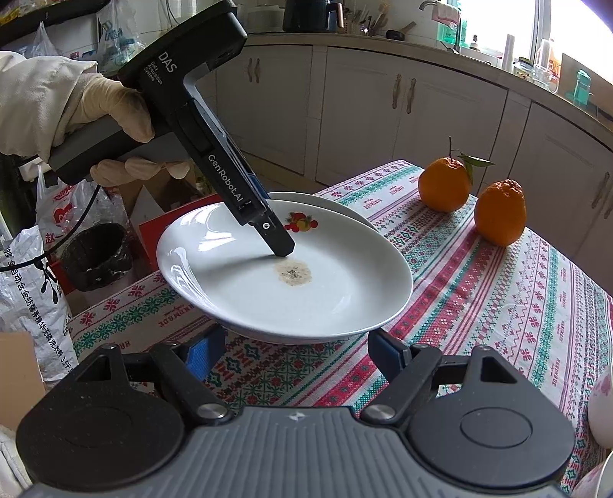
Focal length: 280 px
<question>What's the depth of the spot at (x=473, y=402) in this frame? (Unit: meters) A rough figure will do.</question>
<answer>0.05 m.</answer>
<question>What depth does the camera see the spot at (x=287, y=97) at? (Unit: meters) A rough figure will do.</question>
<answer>1.24 m.</answer>
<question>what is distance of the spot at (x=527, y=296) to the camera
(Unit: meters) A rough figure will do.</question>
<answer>0.26 m.</answer>
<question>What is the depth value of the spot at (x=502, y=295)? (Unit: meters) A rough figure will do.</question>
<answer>0.26 m.</answer>
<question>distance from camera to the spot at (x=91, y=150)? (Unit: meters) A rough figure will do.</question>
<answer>0.17 m.</answer>
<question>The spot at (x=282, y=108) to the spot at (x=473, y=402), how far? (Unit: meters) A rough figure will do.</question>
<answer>1.49 m.</answer>
